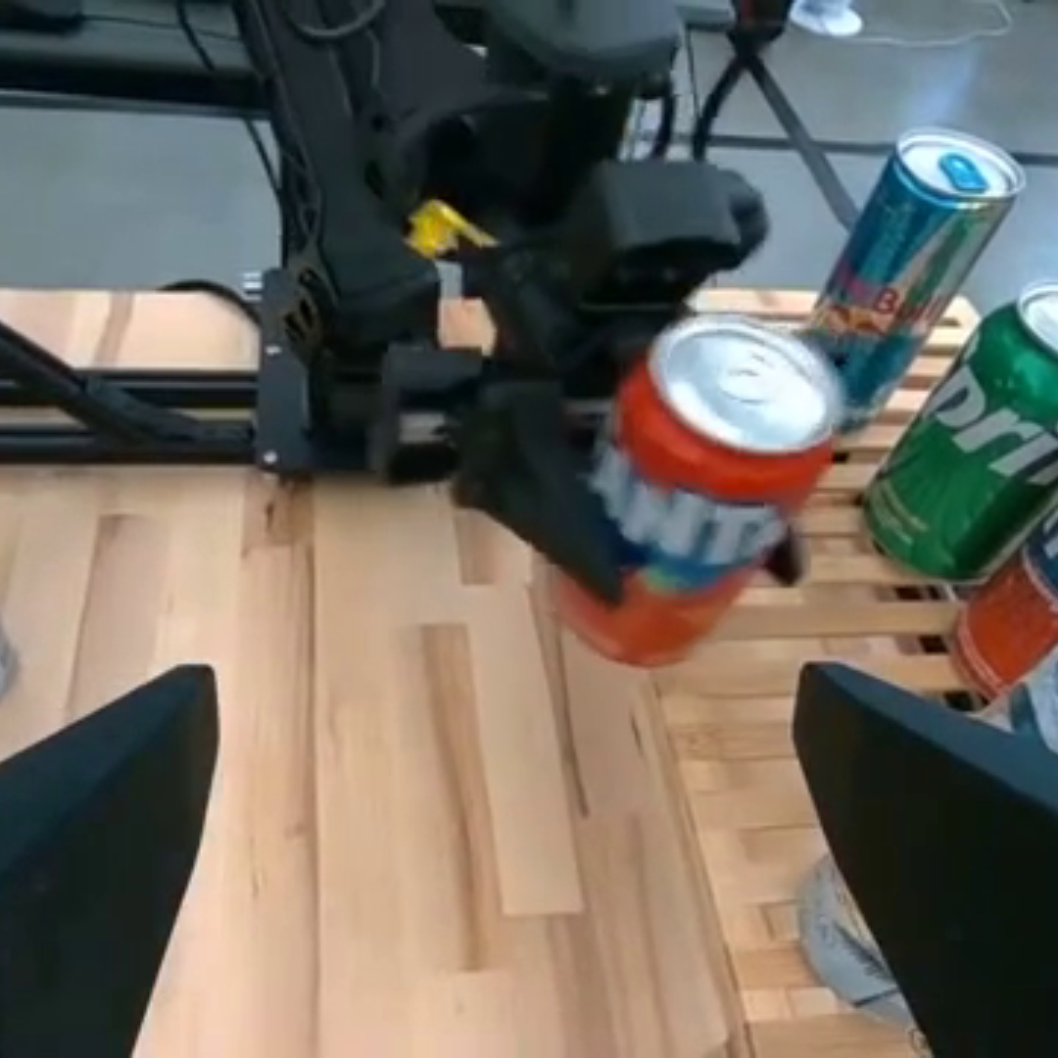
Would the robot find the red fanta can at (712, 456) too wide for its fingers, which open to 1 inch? yep
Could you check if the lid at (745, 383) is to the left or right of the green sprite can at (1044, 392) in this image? left
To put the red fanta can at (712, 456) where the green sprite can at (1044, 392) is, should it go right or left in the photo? right
